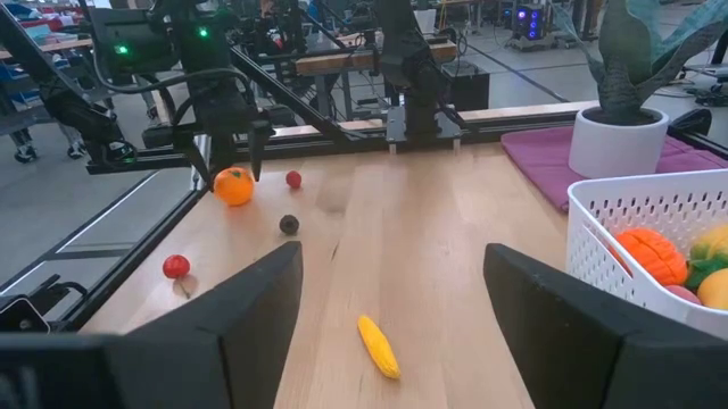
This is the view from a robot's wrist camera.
- What's the approach distance from the fingertips to the red cherry at pixel (175, 267)?
a. 49.4 cm
b. 24.4 cm
c. 99.8 cm
- b.
- Does the red cherry at pixel (175, 267) appear on the right-hand side relative to the gripper?
a. No
b. Yes
- a.
- For the tool to point directly at the red cherry at pixel (175, 267), does it move up or down in the camera picture?
a. down
b. up
- a.
